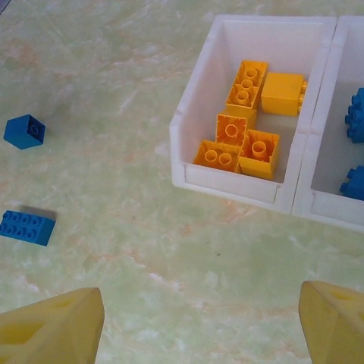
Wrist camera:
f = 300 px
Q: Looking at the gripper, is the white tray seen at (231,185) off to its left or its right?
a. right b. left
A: a. right
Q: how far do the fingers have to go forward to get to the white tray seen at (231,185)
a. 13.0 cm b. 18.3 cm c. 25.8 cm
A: b. 18.3 cm
